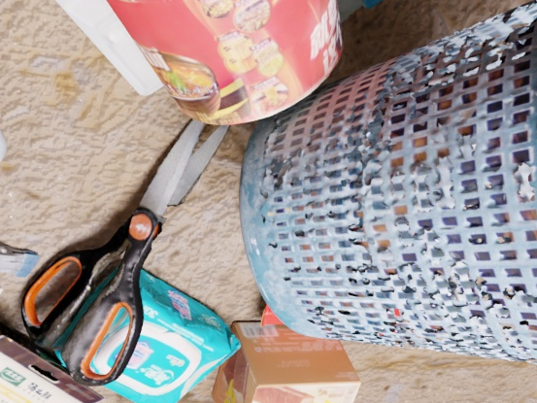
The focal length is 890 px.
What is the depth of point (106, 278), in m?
0.643
